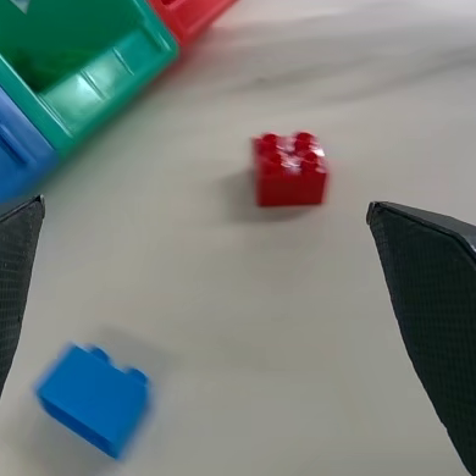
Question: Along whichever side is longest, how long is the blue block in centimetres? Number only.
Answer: 3.3

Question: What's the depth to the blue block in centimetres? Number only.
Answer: 15.0

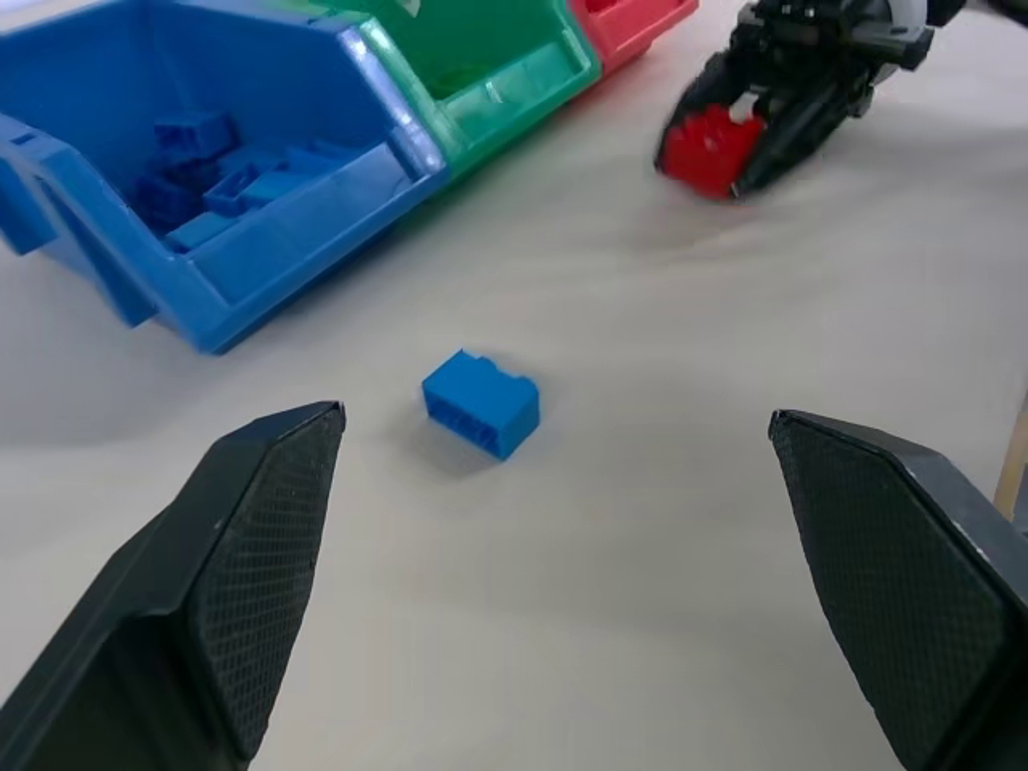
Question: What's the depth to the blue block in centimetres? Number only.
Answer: 19.0

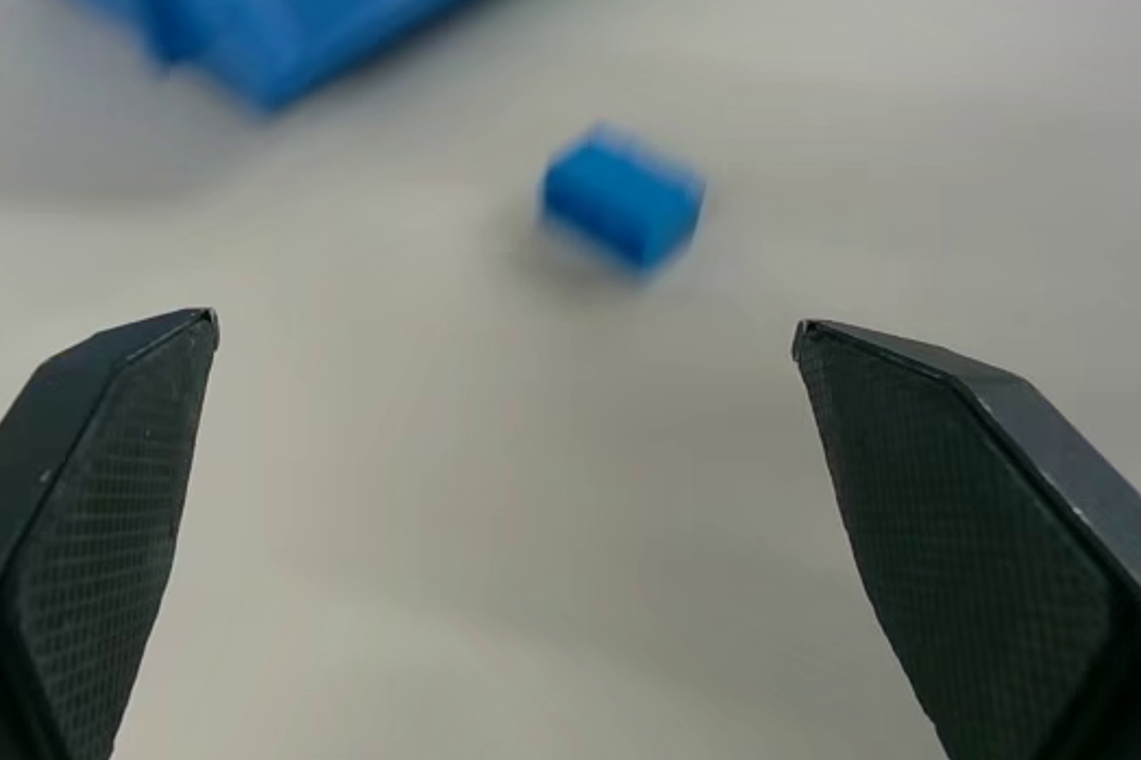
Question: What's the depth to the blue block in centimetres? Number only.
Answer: 18.9

